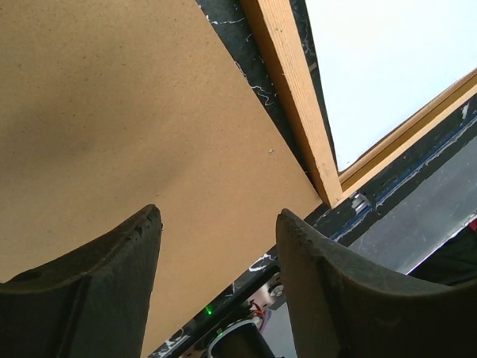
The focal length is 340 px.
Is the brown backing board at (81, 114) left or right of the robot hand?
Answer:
Left.
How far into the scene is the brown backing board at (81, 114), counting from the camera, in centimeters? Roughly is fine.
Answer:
16 cm.
